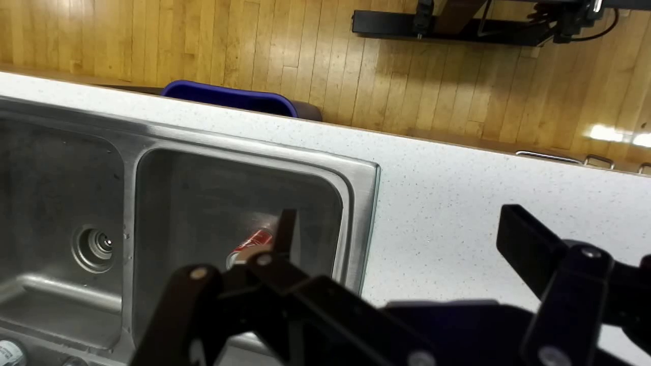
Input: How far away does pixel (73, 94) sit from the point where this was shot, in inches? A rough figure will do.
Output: The estimated depth of pixel (73, 94) from the camera is 24 in.
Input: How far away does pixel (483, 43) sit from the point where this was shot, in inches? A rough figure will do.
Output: The estimated depth of pixel (483, 43) from the camera is 49 in.
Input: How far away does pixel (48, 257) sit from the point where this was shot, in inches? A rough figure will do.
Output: The estimated depth of pixel (48, 257) from the camera is 34 in.
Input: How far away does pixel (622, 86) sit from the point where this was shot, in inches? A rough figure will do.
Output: The estimated depth of pixel (622, 86) from the camera is 47 in.
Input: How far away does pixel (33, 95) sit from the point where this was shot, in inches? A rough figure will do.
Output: The estimated depth of pixel (33, 95) from the camera is 25 in.
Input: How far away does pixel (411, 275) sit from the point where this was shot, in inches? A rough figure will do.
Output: The estimated depth of pixel (411, 275) from the camera is 22 in.
